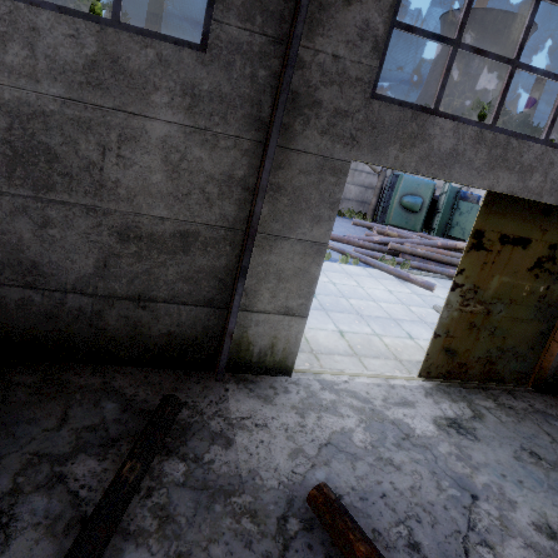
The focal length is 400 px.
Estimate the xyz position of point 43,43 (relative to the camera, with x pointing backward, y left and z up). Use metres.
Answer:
(-4.42, 2.84, 2.84)

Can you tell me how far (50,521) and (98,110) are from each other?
4.56 metres

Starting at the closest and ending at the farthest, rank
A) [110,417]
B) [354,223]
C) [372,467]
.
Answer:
[110,417] → [372,467] → [354,223]

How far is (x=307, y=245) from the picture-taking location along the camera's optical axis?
20.9ft

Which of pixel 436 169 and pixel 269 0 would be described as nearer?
pixel 269 0

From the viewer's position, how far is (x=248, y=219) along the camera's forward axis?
5.93 m

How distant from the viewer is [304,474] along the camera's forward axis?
18.0 ft

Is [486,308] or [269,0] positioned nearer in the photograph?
[269,0]

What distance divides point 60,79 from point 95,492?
478 centimetres

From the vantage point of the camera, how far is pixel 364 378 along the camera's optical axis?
7.90 metres

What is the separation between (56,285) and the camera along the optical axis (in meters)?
5.69

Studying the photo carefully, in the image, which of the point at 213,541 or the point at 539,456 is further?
the point at 539,456

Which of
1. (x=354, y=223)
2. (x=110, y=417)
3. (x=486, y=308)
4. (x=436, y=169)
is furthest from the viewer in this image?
(x=354, y=223)

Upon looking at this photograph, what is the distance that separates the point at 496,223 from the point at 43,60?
7521 millimetres

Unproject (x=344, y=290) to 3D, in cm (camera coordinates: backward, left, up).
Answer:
(-1225, -196, -27)

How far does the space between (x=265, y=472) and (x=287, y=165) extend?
161 inches

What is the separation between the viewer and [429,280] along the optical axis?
15416 millimetres

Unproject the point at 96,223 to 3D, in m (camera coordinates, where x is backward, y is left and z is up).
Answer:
(-5.45, 2.55, 0.80)

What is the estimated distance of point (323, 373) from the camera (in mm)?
7677

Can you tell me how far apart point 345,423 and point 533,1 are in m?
7.02

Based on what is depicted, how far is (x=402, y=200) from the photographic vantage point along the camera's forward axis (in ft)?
67.5

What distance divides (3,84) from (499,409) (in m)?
9.60

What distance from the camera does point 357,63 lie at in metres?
5.36
